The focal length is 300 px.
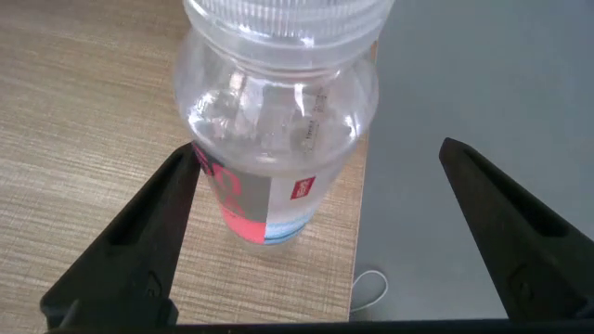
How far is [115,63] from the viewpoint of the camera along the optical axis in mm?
266

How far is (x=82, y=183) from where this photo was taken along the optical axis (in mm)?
220

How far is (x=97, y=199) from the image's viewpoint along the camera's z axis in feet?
0.712

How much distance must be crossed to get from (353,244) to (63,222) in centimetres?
20.6

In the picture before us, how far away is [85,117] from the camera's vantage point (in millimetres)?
242

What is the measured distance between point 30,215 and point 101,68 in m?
0.133

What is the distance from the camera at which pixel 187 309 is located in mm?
197

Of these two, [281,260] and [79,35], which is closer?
[281,260]

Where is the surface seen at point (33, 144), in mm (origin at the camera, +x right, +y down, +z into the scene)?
(-199, -16, 228)

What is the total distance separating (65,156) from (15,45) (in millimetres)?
126

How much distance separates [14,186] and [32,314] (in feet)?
0.298

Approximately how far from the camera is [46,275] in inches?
7.65

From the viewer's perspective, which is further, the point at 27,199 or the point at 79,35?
the point at 79,35

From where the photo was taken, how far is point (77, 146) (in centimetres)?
23.1

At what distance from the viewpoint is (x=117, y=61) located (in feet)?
0.878

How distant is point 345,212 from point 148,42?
0.779 feet

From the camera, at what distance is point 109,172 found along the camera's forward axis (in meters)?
0.226

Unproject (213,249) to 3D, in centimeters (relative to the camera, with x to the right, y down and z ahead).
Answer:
(-5.9, 5.9, 21.4)

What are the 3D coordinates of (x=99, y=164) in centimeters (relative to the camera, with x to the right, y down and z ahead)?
(-14.8, -0.1, 22.7)

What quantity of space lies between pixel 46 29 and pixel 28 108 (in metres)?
0.087
